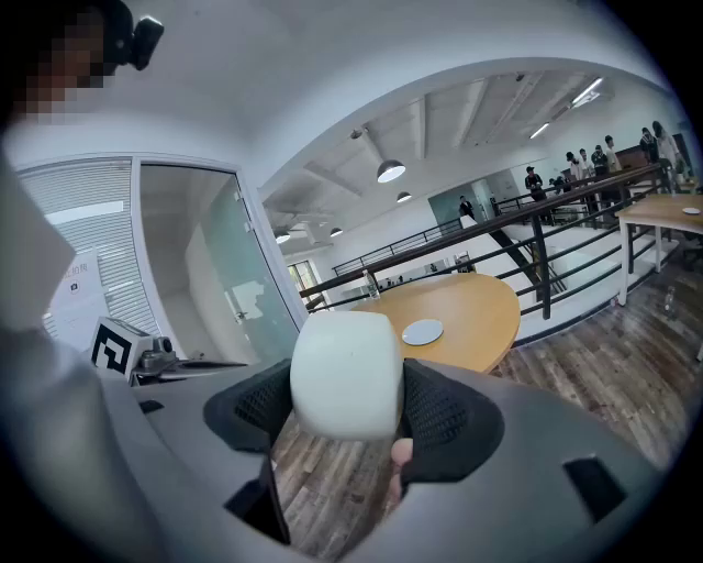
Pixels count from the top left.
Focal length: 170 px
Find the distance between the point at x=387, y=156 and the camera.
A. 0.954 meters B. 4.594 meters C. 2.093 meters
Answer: B.
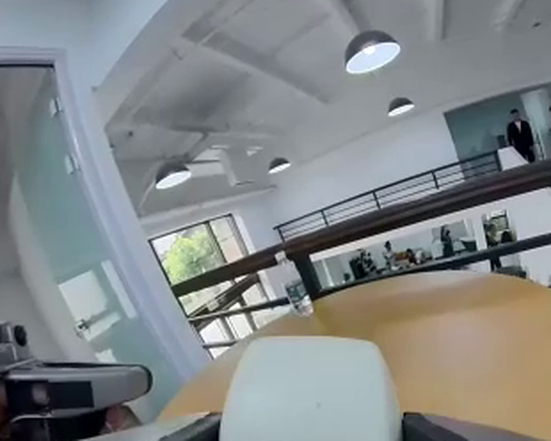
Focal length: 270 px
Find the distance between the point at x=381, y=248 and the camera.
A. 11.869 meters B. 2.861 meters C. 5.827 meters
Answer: C.
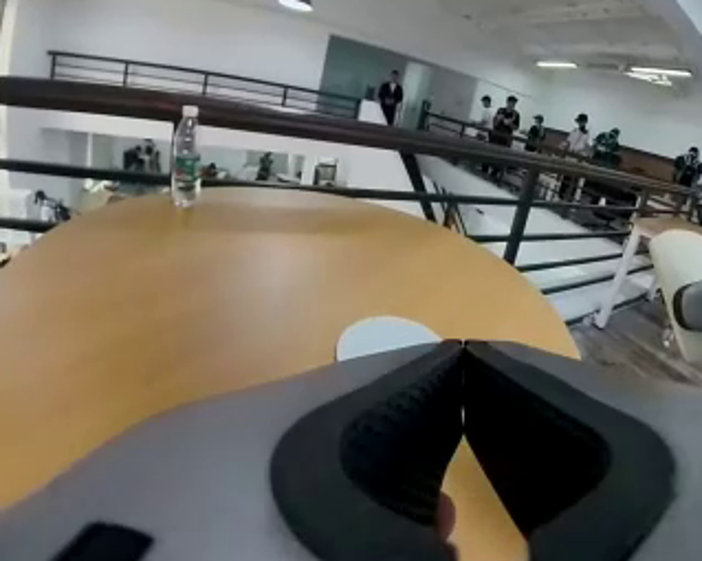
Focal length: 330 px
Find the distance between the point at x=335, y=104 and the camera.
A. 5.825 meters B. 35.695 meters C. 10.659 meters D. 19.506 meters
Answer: A.
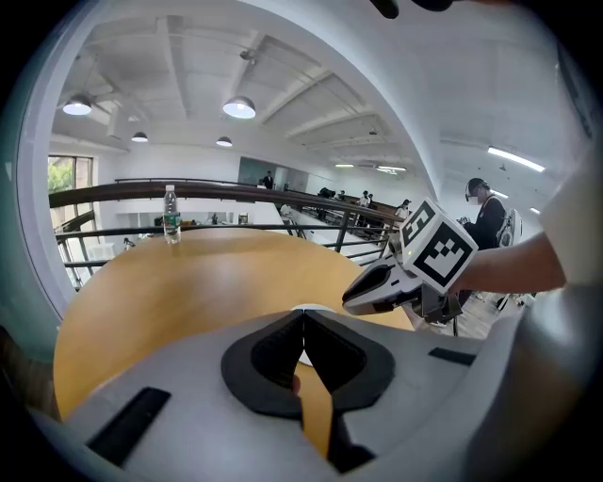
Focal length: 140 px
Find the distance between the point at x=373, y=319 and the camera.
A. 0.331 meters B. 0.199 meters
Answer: A.
